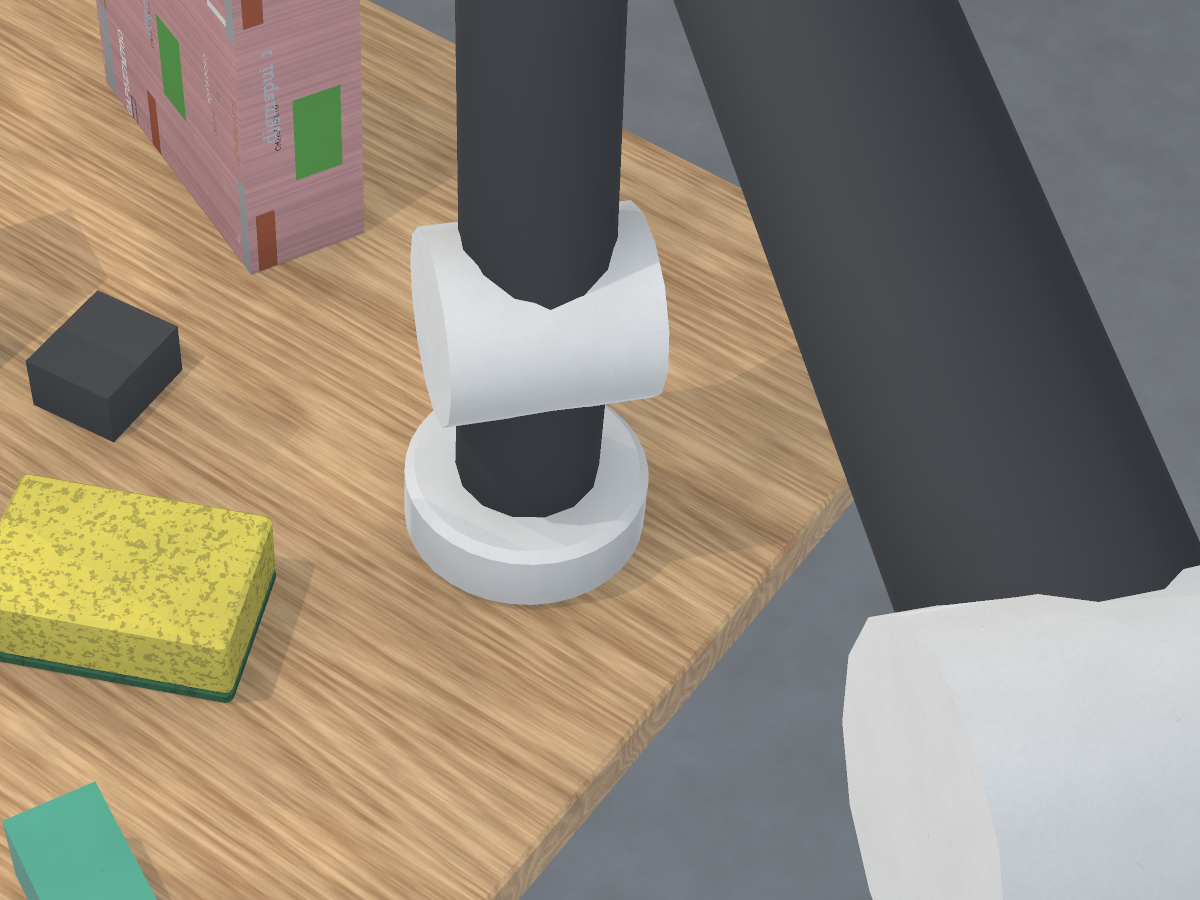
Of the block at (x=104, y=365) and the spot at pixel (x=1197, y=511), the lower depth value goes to the block at (x=104, y=365).
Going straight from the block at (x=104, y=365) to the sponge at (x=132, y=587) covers 13.4 centimetres.
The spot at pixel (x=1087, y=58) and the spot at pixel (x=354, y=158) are 150.2 centimetres apart.
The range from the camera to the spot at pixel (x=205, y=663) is 87.1 centimetres.
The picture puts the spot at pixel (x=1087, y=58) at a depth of 236.9 centimetres.
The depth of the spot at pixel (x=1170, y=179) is 224.6 centimetres.
